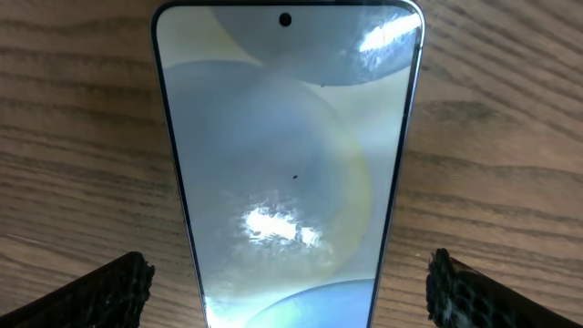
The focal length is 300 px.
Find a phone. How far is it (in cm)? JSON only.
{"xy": [288, 74], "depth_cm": 8.6}
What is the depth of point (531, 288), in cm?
13.4
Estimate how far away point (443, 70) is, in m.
0.092
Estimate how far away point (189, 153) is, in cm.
9.7
